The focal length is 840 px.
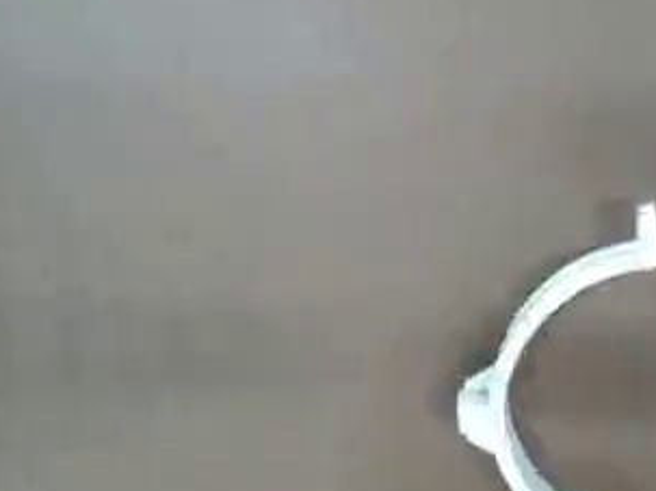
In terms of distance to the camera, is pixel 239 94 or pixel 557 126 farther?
pixel 239 94

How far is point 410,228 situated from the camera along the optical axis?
1.009ft

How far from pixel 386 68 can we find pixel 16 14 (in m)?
0.138

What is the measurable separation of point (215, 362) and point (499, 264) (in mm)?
117

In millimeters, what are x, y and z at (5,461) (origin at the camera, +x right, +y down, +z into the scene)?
(-130, 89, 368)

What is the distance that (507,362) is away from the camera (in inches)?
11.88

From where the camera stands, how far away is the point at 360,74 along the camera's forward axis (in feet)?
0.990

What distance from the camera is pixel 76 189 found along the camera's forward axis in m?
0.337

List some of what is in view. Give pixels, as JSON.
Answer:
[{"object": "white half-ring", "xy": [483, 409]}]

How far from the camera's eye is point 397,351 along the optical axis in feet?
1.044

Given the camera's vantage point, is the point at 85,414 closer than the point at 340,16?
No

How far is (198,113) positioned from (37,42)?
0.064 m

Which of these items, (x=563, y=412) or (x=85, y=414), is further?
(x=85, y=414)

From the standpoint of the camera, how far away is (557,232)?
0.966 ft

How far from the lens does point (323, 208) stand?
1.032ft

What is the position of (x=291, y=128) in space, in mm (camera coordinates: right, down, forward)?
(-12, -42, 312)

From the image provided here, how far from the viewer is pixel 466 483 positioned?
32.1 cm

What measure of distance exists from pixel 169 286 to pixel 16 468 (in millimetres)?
106
